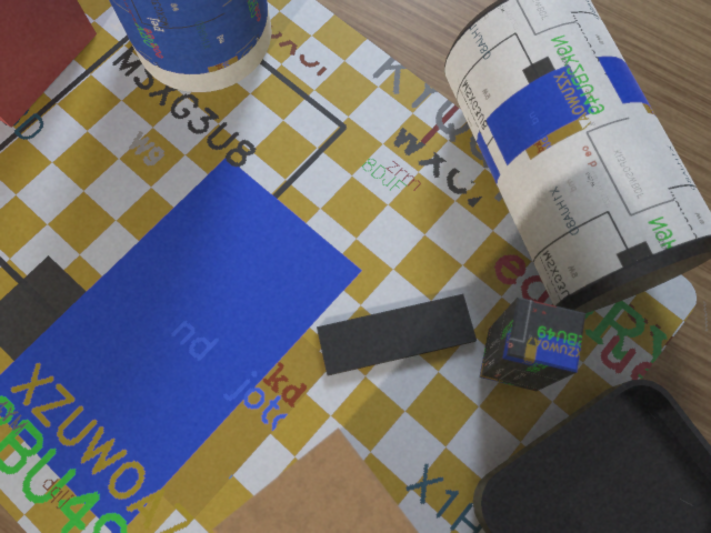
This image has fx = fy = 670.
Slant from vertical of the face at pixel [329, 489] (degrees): 90
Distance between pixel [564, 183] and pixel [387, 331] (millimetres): 94
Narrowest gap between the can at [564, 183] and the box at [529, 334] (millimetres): 7
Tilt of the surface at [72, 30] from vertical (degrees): 0
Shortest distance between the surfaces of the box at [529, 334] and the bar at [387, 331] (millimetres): 4
